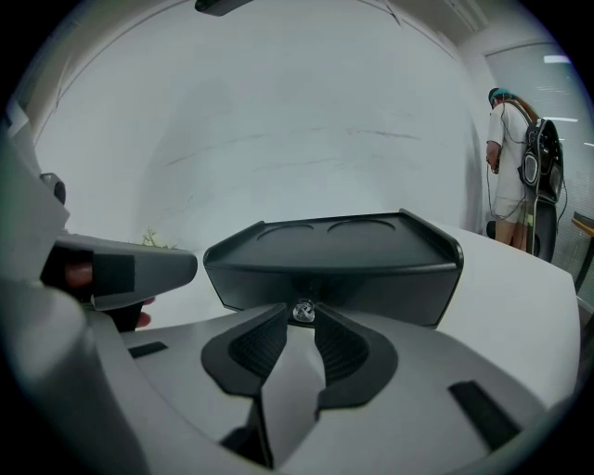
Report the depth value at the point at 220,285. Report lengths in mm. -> 139 mm
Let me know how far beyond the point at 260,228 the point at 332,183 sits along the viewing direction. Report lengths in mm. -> 210 mm
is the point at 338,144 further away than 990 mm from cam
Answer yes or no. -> no
